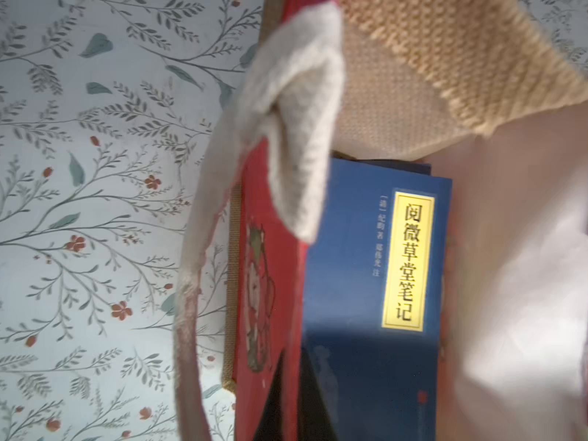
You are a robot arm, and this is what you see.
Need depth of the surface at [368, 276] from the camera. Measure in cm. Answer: About 16.3 centimetres from the camera.
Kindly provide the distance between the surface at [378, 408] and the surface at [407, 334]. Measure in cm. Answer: It's about 4.9 centimetres.
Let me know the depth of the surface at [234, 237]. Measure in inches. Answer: I'd say 10.1 inches.
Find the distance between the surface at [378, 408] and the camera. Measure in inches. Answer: Approximately 6.4 inches.
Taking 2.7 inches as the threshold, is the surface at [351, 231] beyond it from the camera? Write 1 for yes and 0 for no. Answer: 1
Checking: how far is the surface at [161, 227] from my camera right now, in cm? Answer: 25.8 centimetres, roughly.
